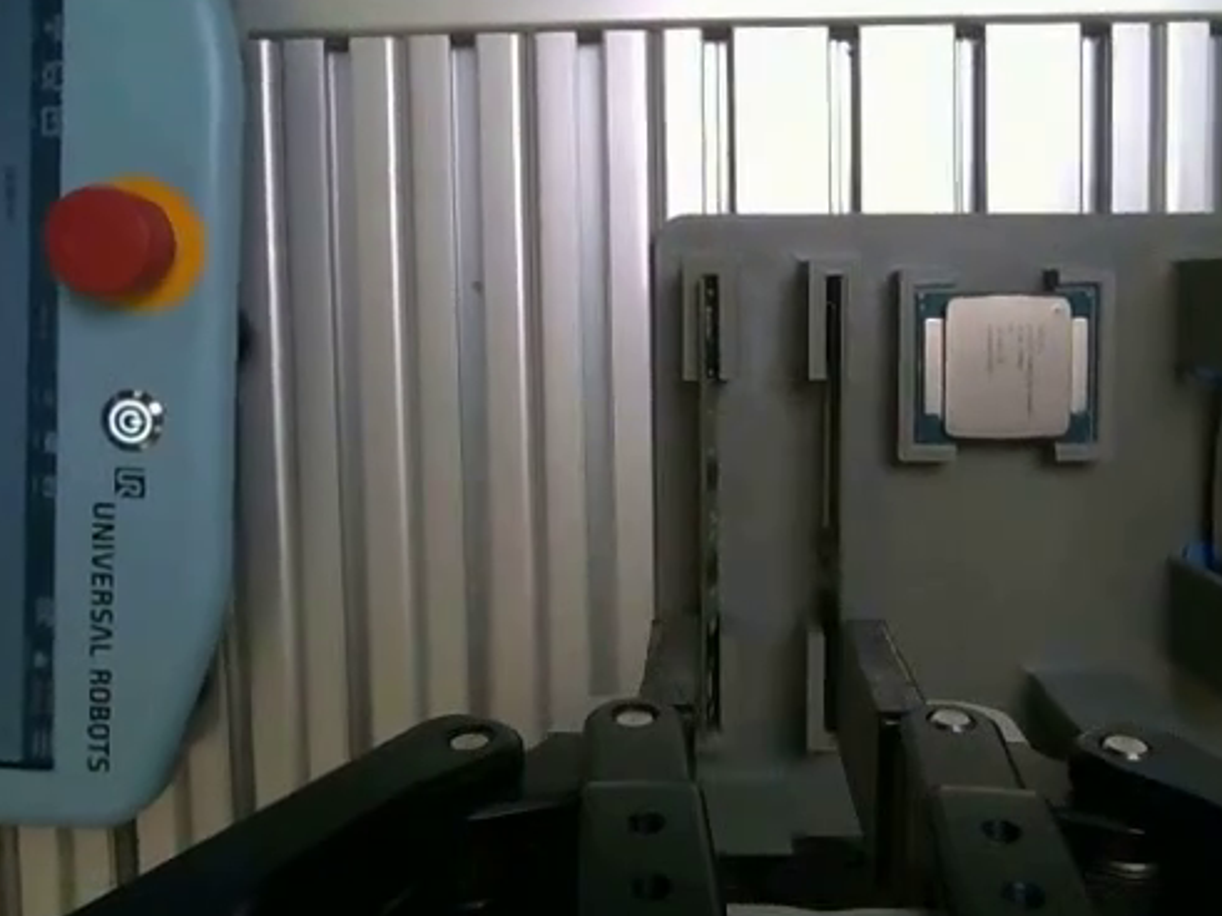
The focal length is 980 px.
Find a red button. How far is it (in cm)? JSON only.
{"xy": [108, 237], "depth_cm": 25.1}
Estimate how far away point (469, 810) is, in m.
0.098
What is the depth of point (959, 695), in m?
0.308
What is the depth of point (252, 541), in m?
0.316
